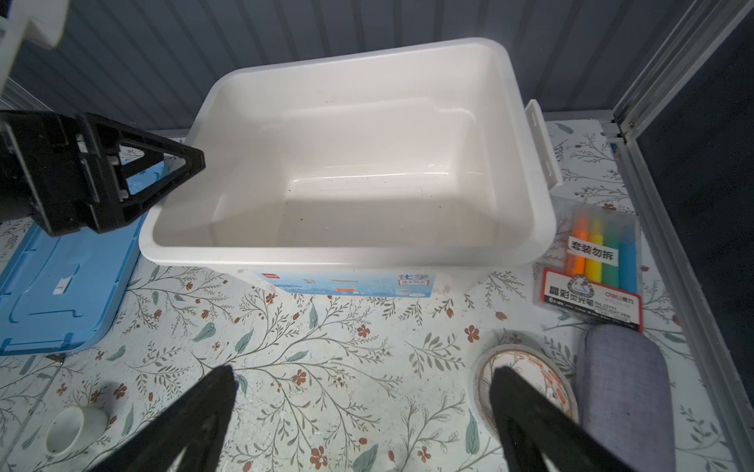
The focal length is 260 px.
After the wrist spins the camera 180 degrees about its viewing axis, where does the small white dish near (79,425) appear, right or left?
Right
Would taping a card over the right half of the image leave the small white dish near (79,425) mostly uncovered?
Yes
